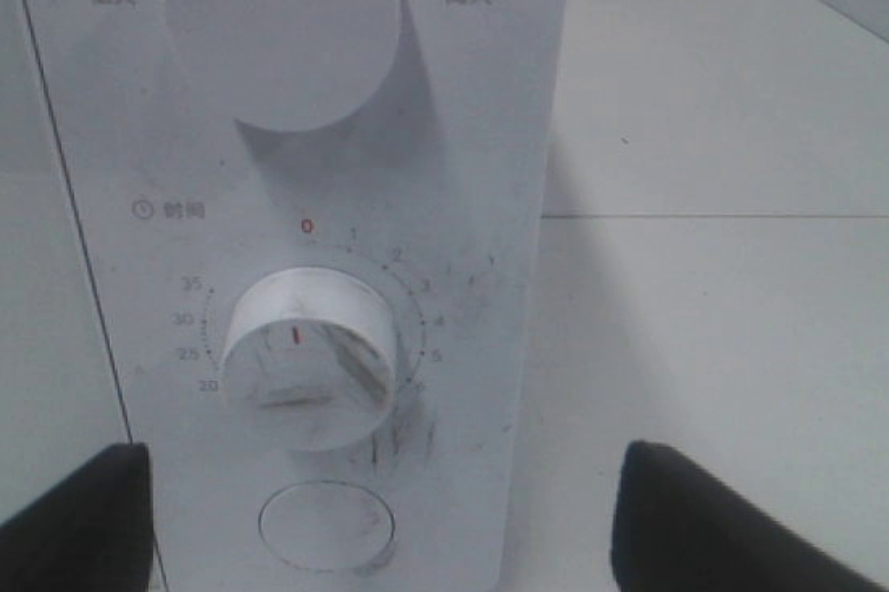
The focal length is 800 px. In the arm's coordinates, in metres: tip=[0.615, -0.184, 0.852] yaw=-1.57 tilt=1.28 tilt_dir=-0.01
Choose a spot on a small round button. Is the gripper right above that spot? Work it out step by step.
Small round button: at (318, 525)
Where the gripper would land: below the image
Gap right in the image ~ -0.014 m
Gap up in the image ~ 0.055 m
Image right, in the arm's axes = (cos(yaw), sin(yaw)) = (cos(-1.57), sin(-1.57)) = (0.001, -1.000)
Image up, in the arm's axes = (-sin(yaw), cos(yaw)) = (1.000, 0.001)
Move = gap right * image right + gap up * image up = -0.014 * (0.001, -1.000) + 0.055 * (1.000, 0.001) = (0.055, 0.014) m
Target = tip + move = (0.615, -0.184) + (0.055, 0.014) = (0.670, -0.170) m
Distance to move = sqrt(0.055**2 + 0.014**2) = 0.057 m
Lined up (within 0.02 m)? 0.057 >= 0.02, so no
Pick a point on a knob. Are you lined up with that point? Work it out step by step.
Knob: at (283, 23)
Where the gripper would land: below the image
Gap right in the image ~ -0.016 m
Gap up in the image ~ 0.048 m
Image right, in the arm's axes = (cos(yaw), sin(yaw)) = (cos(-1.57), sin(-1.57)) = (0.001, -1.000)
Image up, in the arm's axes = (-sin(yaw), cos(yaw)) = (1.000, 0.001)
Move = gap right * image right + gap up * image up = -0.016 * (0.001, -1.000) + 0.048 * (1.000, 0.001) = (0.048, 0.016) m
Target = tip + move = (0.615, -0.184) + (0.048, 0.016) = (0.663, -0.168) m
Distance to move = sqrt(0.048**2 + 0.016**2) = 0.051 m
Lined up (within 0.02 m)? 0.051 >= 0.02, so no
